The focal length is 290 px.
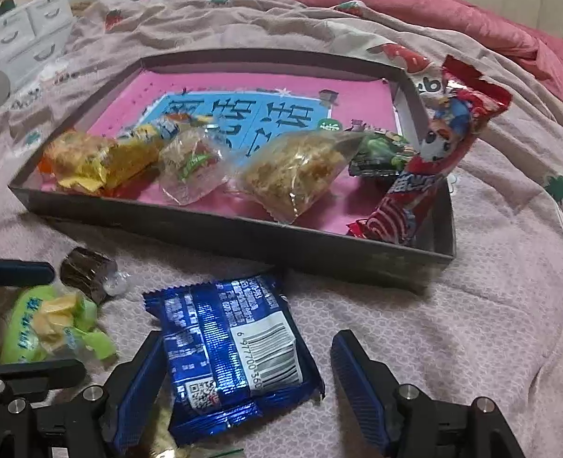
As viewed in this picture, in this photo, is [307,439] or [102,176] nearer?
[307,439]

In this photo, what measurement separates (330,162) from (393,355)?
0.314 feet

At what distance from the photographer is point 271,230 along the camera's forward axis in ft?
0.398

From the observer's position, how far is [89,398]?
2.29 inches

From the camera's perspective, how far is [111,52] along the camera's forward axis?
34.3 centimetres

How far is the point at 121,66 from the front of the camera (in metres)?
0.311

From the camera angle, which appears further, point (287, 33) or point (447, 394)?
point (287, 33)

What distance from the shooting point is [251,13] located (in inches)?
16.13

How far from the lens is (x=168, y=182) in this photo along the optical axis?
13.9 cm

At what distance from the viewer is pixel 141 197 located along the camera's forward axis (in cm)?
16.9

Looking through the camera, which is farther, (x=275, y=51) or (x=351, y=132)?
(x=275, y=51)

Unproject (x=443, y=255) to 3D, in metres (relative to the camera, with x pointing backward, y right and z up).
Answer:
(-0.111, 0.071, -0.010)

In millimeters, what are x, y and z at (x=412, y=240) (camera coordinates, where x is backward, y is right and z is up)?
(-134, 67, -4)

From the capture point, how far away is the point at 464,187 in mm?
179

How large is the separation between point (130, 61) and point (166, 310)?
0.393 metres

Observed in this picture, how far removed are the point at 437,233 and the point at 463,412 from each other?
0.303 ft

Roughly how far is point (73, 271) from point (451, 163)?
19.5 centimetres

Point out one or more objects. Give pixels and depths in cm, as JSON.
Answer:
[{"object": "pale purple bedsheet", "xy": [489, 307], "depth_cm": 11.5}, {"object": "long red packet", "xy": [438, 152], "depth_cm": 11.0}, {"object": "small gold-coloured snack", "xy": [159, 455], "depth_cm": 7.1}, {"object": "blue packet", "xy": [228, 343], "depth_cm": 9.7}]
